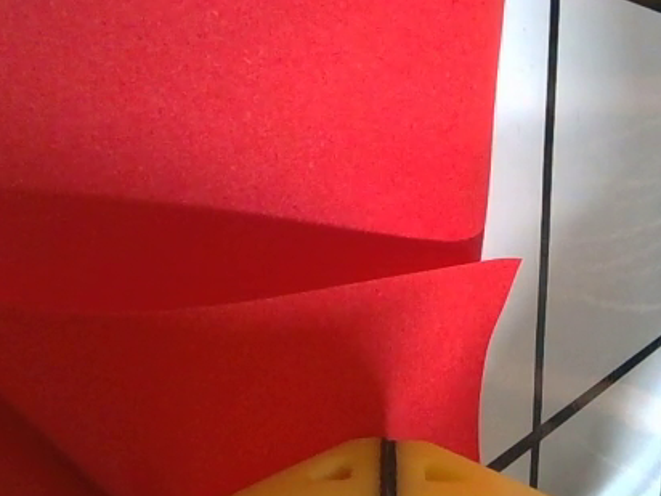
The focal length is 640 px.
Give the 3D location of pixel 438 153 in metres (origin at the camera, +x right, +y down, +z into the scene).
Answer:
(0.017, -0.015, 0.101)

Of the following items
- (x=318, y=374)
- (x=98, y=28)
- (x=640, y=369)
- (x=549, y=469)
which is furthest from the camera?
(x=640, y=369)

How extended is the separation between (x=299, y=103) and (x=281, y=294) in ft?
0.078

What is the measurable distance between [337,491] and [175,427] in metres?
0.020

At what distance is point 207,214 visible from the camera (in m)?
0.072

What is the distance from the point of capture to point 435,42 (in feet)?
0.318

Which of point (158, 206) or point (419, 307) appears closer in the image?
point (158, 206)

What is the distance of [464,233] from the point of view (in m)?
0.109

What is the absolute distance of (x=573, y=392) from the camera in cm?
15.2

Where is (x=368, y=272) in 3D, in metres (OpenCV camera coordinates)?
(0.006, 0.003, 0.091)

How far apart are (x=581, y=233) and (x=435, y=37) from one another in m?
0.070

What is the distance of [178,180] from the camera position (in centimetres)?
6.9

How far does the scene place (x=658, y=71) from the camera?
0.167 meters

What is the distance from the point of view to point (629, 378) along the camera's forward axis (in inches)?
7.11

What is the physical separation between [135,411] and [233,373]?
1.2 cm

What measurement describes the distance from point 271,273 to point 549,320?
0.269ft

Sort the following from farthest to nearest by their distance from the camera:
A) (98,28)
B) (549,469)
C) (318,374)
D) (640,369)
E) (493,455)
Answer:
(640,369) → (549,469) → (493,455) → (318,374) → (98,28)

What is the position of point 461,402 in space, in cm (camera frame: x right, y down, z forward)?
(2.4, 2.8, 11.3)

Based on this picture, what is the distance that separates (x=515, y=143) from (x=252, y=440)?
0.074m

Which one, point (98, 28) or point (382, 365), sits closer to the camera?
point (98, 28)

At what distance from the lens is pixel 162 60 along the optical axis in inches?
2.59

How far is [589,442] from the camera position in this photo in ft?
0.539

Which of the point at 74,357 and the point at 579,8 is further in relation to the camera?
the point at 579,8
